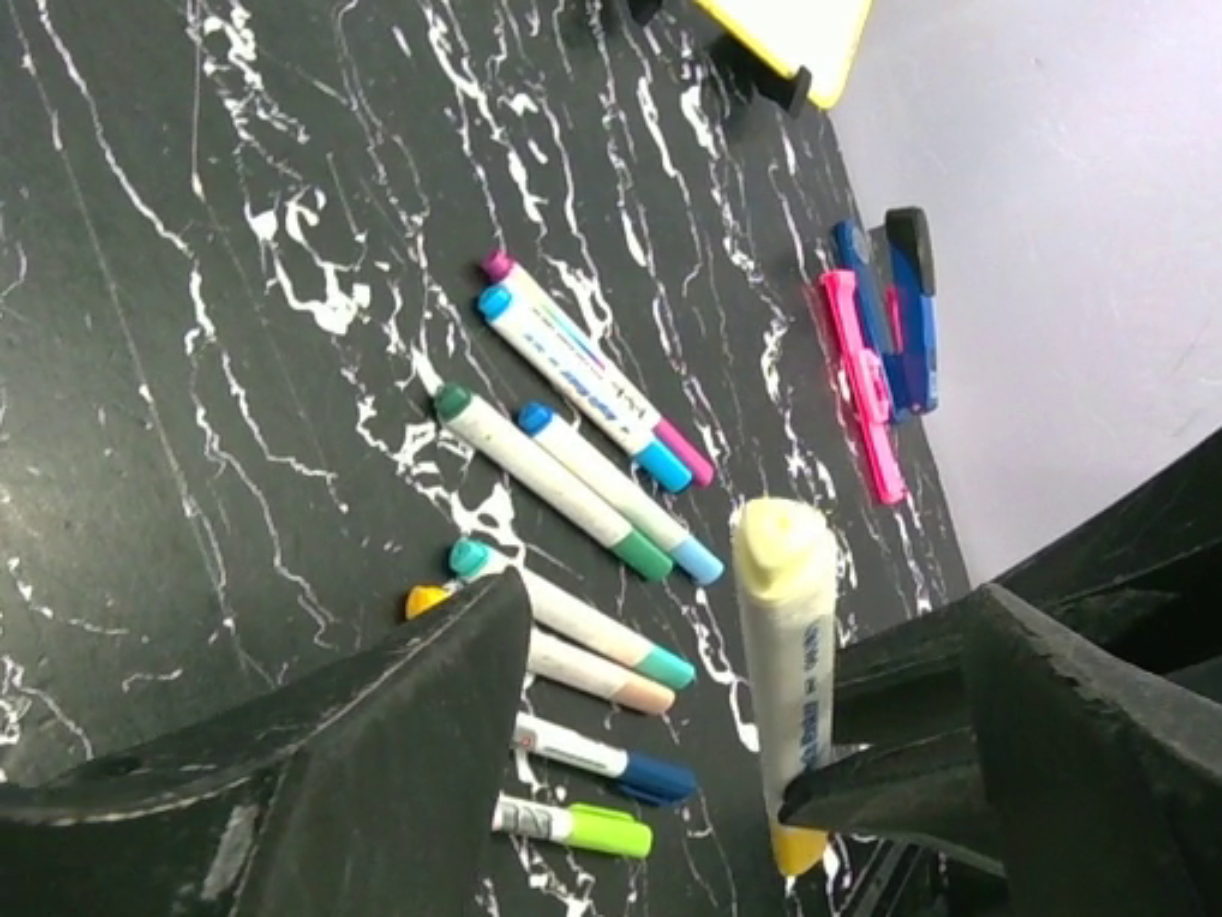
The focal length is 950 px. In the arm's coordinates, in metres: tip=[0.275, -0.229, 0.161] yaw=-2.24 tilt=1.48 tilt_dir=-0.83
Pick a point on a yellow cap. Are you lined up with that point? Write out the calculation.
Yellow cap: pixel (798, 846)
Spot straight below the gripper: (186, 724)
Offset right in the image ≈ 0.047 m
Offset up in the image ≈ -0.029 m
Image right, in the arm's axes = (cos(yaw), sin(yaw)) = (cos(-2.24), sin(-2.24)) = (-0.620, -0.784)
Image up, in the arm's axes = (-sin(yaw), cos(yaw)) = (0.784, -0.620)
Move = offset right × image right + offset up × image up = 0.047 × (-0.620, -0.784) + (-0.029) × (0.784, -0.620) = (-0.052, -0.019) m
Target = tip + move = (0.275, -0.229) + (-0.052, -0.019) = (0.223, -0.248) m
Length of the move = √((-0.052)² + (-0.019)²) = 0.055 m
Lined up (within 0.02 m)? 0.055 ≥ 0.02, so no
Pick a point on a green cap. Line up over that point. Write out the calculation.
Green cap: pixel (606, 829)
Spot straight below the gripper: (186, 724)
Offset right in the image ≈ 0.141 m
Offset up in the image ≈ -0.003 m
Image right, in the arm's axes = (cos(yaw), sin(yaw)) = (cos(-2.24), sin(-2.24)) = (-0.620, -0.784)
Image up, in the arm's axes = (-sin(yaw), cos(yaw)) = (0.784, -0.620)
Move = offset right × image right + offset up × image up = 0.141 × (-0.620, -0.784) + (-0.003) × (0.784, -0.620) = (-0.090, -0.109) m
Target = tip + move = (0.275, -0.229) + (-0.090, -0.109) = (0.185, -0.338) m
Length of the move = √((-0.090)² + (-0.109)²) = 0.141 m
Already lined up (within 0.02 m)? 0.141 ≥ 0.02, so no
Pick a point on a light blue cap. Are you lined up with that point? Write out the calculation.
Light blue cap: pixel (690, 553)
Spot straight below the gripper: (186, 724)
Offset right in the image ≈ 0.180 m
Offset up in the image ≈ 0.114 m
Image right, in the arm's axes = (cos(yaw), sin(yaw)) = (cos(-2.24), sin(-2.24)) = (-0.620, -0.784)
Image up, in the arm's axes = (-sin(yaw), cos(yaw)) = (0.784, -0.620)
Move = offset right × image right + offset up × image up = 0.180 × (-0.620, -0.784) + 0.114 × (0.784, -0.620) = (-0.022, -0.212) m
Target = tip + move = (0.275, -0.229) + (-0.022, -0.212) = (0.253, -0.441) m
Length of the move = √((-0.022)² + (-0.212)²) = 0.213 m
Lined up (within 0.02 m)? 0.213 ≥ 0.02, so no
